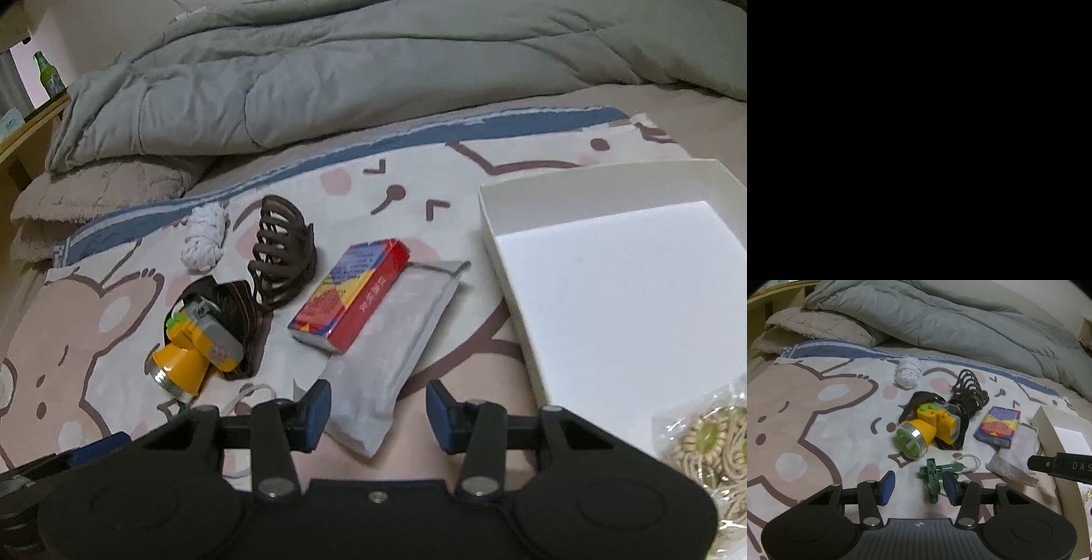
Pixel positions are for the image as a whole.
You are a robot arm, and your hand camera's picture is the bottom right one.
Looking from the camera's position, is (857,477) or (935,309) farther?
(935,309)

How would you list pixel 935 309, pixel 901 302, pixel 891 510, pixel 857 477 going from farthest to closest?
1. pixel 935 309
2. pixel 901 302
3. pixel 857 477
4. pixel 891 510

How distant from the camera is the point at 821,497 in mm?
77

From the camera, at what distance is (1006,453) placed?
0.720 feet

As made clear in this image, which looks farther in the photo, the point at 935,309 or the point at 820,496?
the point at 935,309

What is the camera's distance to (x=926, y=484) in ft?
0.62

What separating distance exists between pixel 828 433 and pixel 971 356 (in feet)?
1.62

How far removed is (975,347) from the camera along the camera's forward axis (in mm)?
458

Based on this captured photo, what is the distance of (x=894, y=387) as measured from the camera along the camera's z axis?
0.984 ft

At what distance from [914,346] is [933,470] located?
47.1 centimetres

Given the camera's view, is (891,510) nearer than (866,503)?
No

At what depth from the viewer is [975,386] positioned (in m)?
0.25

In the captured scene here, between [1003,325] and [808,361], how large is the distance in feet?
2.25

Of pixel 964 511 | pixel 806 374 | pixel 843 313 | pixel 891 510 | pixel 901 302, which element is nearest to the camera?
pixel 964 511

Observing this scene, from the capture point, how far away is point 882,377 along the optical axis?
0.31 meters

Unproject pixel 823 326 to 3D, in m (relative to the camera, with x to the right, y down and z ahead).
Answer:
(-0.275, -0.316, 0.314)

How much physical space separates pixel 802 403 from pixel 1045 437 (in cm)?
47.6

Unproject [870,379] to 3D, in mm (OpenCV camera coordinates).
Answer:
(-99, -118, 304)

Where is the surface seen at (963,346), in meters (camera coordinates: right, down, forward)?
(0.147, -0.301, 0.457)

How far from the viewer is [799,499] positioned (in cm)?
14.2

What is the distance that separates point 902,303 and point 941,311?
153mm

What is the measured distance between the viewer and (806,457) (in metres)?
0.18

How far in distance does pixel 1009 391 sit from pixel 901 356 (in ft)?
0.98
